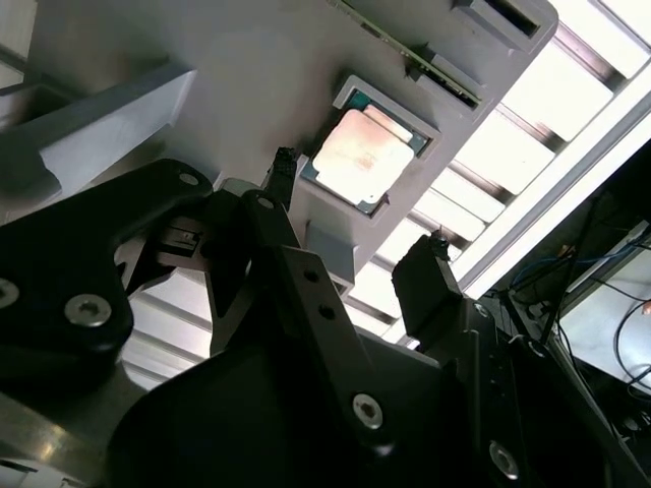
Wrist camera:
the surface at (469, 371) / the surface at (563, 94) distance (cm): 19.2
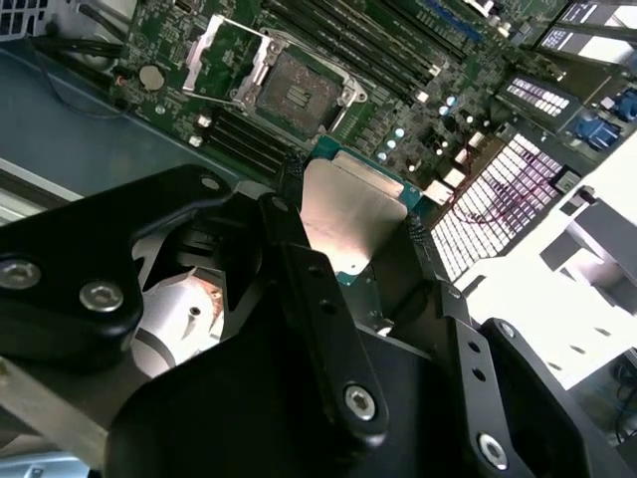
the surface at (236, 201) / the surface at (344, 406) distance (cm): 6.7
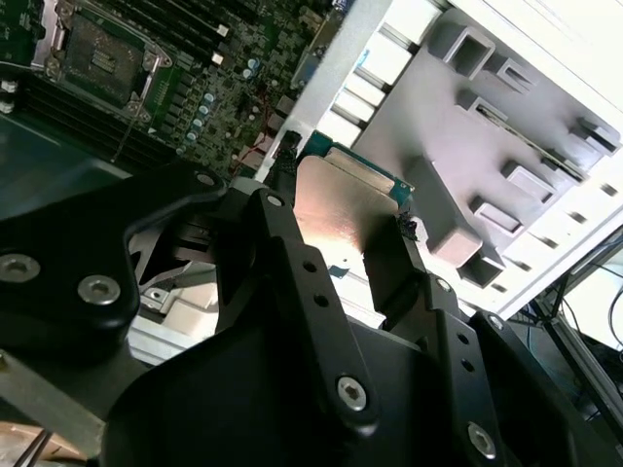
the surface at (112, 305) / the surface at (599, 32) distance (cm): 42.5
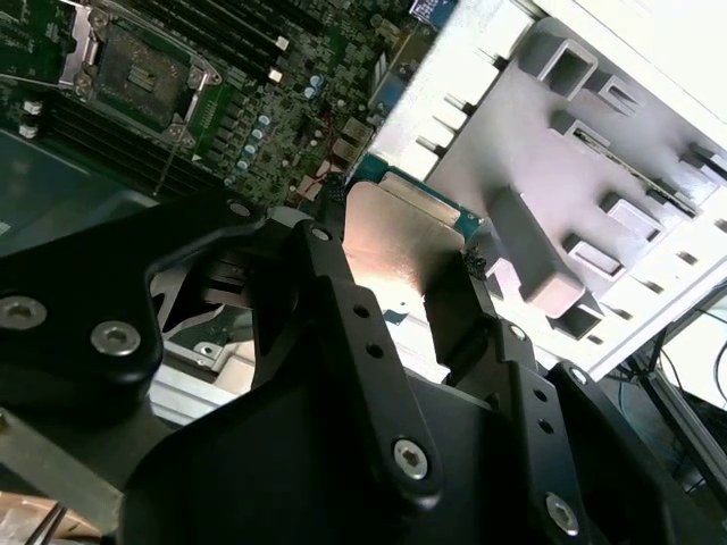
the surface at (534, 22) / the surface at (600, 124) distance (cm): 9.7
